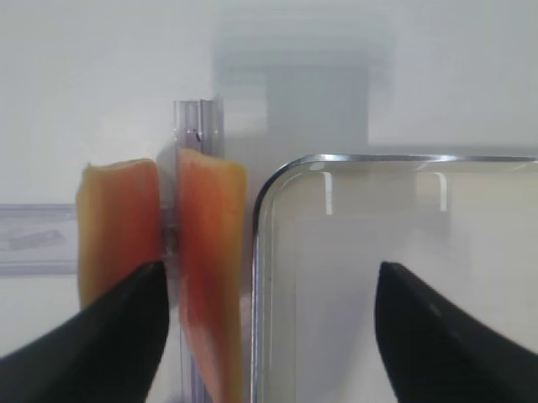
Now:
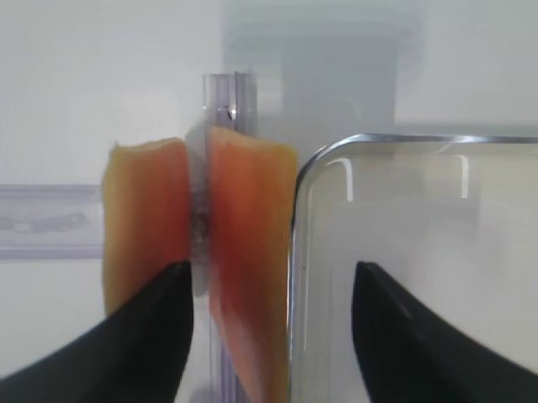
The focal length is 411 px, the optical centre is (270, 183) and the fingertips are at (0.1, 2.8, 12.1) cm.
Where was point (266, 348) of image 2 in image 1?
[223, 346]
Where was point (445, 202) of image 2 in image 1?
[419, 215]
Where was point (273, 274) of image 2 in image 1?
[230, 285]
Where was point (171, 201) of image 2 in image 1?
[139, 215]
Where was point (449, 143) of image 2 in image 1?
[425, 162]
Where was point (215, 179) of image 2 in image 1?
[182, 196]
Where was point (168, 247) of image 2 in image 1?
[136, 257]
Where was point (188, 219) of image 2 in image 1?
[159, 234]
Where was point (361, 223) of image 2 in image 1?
[328, 236]
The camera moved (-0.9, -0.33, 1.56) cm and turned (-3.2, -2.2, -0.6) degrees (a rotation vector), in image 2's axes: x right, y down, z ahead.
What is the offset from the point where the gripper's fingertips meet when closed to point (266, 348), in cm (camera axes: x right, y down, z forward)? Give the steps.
In image 1: (223, 346)
Lens distortion: small
Without the rotation = (223, 346) rotated by (3.2, 2.2, 0.6) degrees = (238, 319)
Shift in y = 319 − 348 = -29 px
Pixels from centre = 319 − 183 = 136 px
Depth = (focal length × move down − pixels from centre × move ahead) / shift = (411 × (-0.33) − 136 × 1.56) / (-29) = (-135.63 − 212.16) / (-29) = -347.79 / (-29) = 12.0 cm
Right of the camera = (x − centre x) × depth / focal length = (266 − 270) × 12.0 / 411 = -0.1 cm
Down from the camera = (y − centre y) × depth / focal length = (348 − 183) × 12.0 / 411 = 4.8 cm
Offset = (right, down, depth) − fingertips = (-0.1, 4.8, 12.0) − (0.1, 2.8, 12.1) = (-0.2, 2.0, -0.1) cm
Between the fingers? no
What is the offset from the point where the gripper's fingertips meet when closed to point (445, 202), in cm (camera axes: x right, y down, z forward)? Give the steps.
In image 1: (419, 215)
Lens distortion: small
Without the rotation = (419, 215) rotated by (3.2, 2.2, 0.6) degrees = (436, 194)
Shift in x = 436 − 445 = -9 px, too small to triangulate
Estimated depth ≈ 19.8 cm
Right of the camera = (x − centre x) × depth / focal length = (445 − 270) × 19.8 / 411 = 8.4 cm
Down from the camera = (y − centre y) × depth / focal length = (202 − 183) × 19.8 / 411 = 0.9 cm
Offset = (right, down, depth) − fingertips = (8.4, 0.9, 19.8) − (0.1, 2.8, 12.1) = (8.3, -1.9, 7.7) cm
Between the fingers? no
